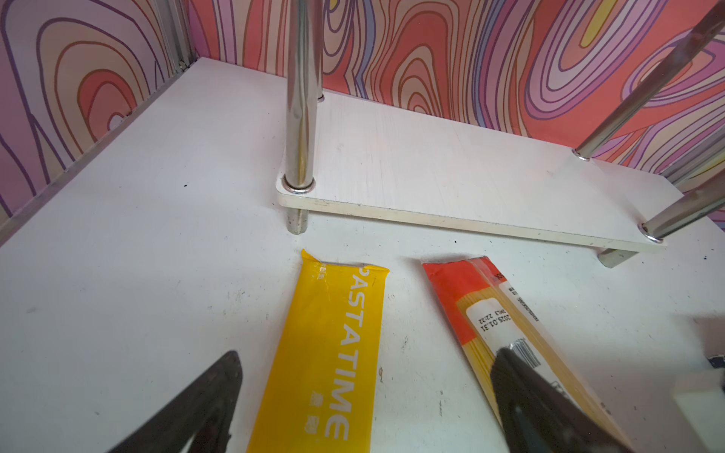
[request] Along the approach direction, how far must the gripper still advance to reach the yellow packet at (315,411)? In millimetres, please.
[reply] Approx. 41 mm
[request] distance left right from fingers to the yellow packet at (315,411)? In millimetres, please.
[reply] Left: 33 mm
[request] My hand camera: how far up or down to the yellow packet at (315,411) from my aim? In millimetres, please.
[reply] Down: 101 mm
